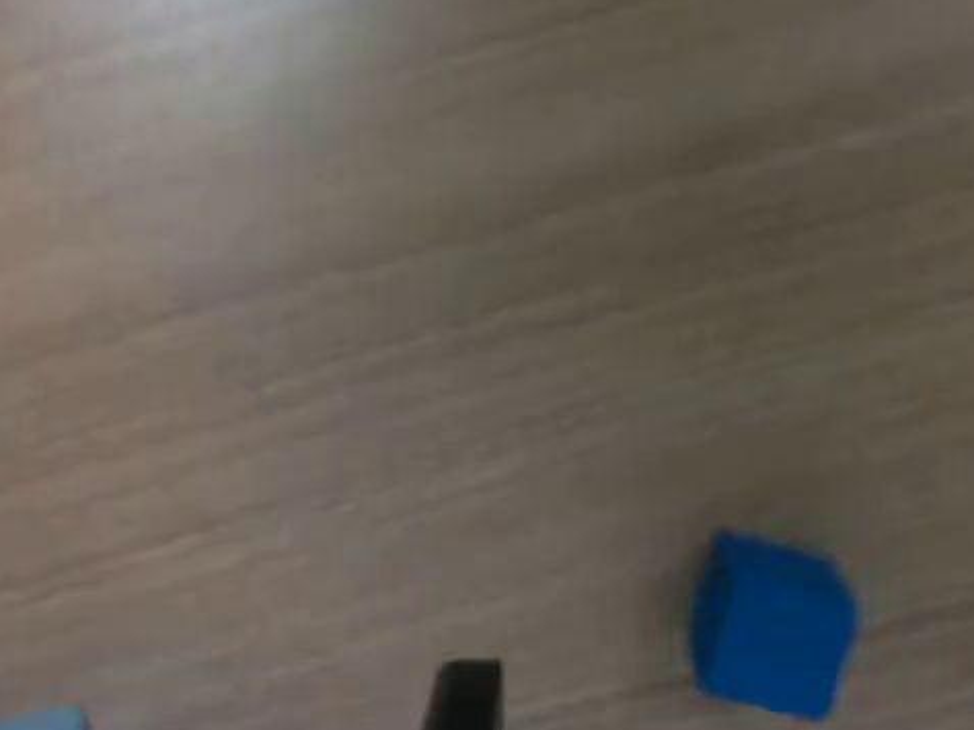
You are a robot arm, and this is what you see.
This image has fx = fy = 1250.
- Say someone nudges the blue cube at (777,609) straight toward the middle of the picture. Would it slide right or left?
- Left.
- If the goal is to get the blue cube at (777,609) farther from the photo's vertical midline, should I tap its right or left side?
- Left.
